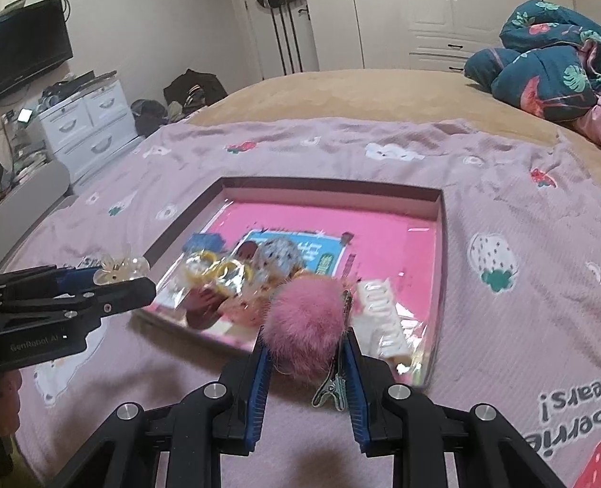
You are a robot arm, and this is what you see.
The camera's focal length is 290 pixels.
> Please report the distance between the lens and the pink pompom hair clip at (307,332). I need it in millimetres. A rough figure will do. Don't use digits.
ninety-eight millimetres
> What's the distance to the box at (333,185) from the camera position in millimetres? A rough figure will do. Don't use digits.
three hundred fifty-two millimetres
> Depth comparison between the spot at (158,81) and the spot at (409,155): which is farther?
the spot at (158,81)
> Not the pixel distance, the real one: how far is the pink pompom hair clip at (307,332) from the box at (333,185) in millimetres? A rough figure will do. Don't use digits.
two hundred seventy-six millimetres
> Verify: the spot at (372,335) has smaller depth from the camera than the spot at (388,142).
yes
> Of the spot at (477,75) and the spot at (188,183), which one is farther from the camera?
the spot at (477,75)
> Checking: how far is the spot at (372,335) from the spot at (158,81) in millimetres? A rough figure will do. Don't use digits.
two thousand four hundred seventy-two millimetres
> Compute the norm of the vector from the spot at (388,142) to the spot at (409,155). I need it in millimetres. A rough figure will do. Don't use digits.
fifty-two millimetres
